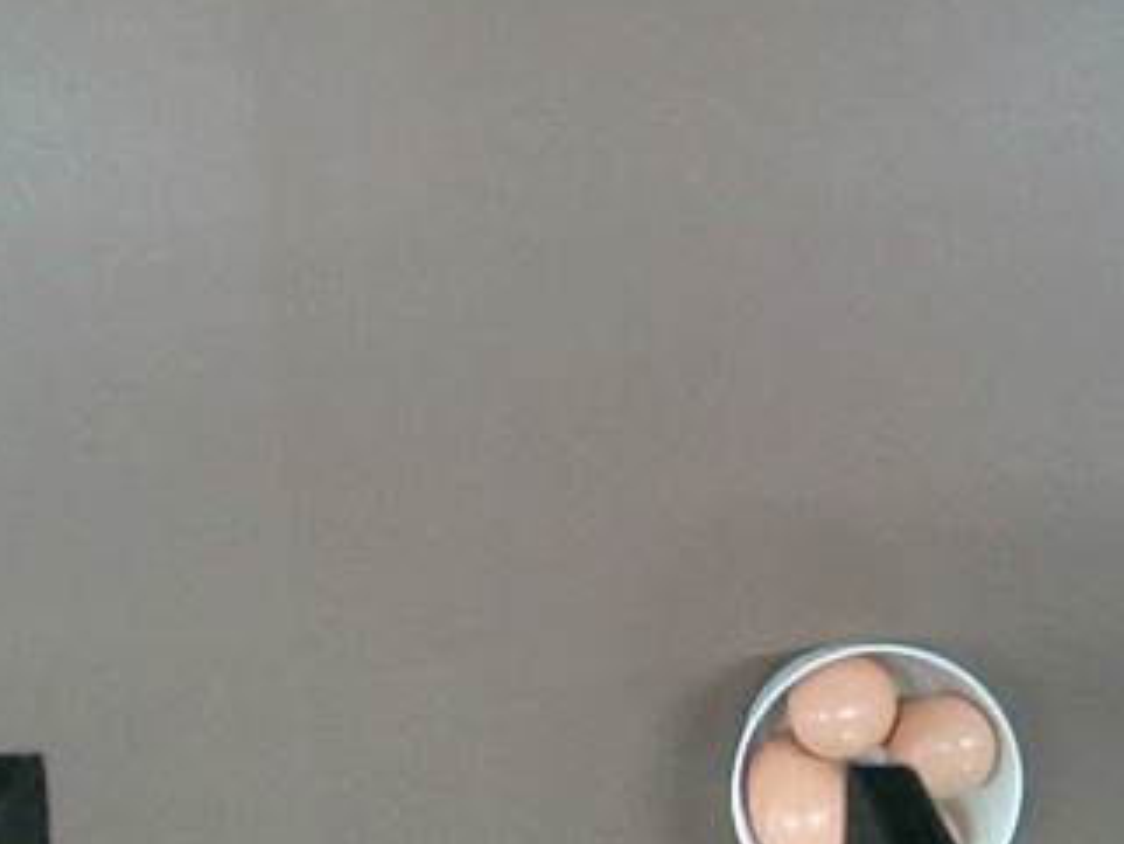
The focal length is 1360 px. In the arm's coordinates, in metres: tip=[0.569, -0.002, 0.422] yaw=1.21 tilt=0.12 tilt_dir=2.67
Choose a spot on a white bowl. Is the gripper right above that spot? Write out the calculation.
White bowl: pixel (985, 810)
Spot straight below the gripper: (501, 443)
Gap right in the image ~ 0.194 m
Gap up in the image ~ -0.146 m
Image right, in the arm's axes = (cos(yaw), sin(yaw)) = (cos(1.21), sin(1.21)) = (0.353, 0.936)
Image up, in the arm's axes = (-sin(yaw), cos(yaw)) = (-0.936, 0.353)
Move = gap right * image right + gap up * image up = 0.194 * (0.353, 0.936) + (-0.146) * (-0.936, 0.353) = (0.205, 0.130) m
New position = tip + move = (0.569, -0.002) + (0.205, 0.130) = (0.774, 0.128) m
Length of the move = sqrt(0.205**2 + 0.130**2) = 0.243 m
Lined up (within 0.02 m)? 0.243 >= 0.02, so no
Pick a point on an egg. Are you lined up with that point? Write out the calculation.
Egg: pixel (838, 705)
Spot straight below the gripper: (501, 443)
Gap right in the image ~ 0.133 m
Gap up in the image ~ -0.100 m
Image right, in the arm's axes = (cos(yaw), sin(yaw)) = (cos(1.21), sin(1.21)) = (0.353, 0.936)
Image up, in the arm's axes = (-sin(yaw), cos(yaw)) = (-0.936, 0.353)
Move = gap right * image right + gap up * image up = 0.133 * (0.353, 0.936) + (-0.100) * (-0.936, 0.353) = (0.141, 0.089) m
New position = tip + move = (0.569, -0.002) + (0.141, 0.089) = (0.710, 0.087) m
Length of the move = sqrt(0.141**2 + 0.089**2) = 0.167 m
Lined up (within 0.02 m)? 0.167 >= 0.02, so no
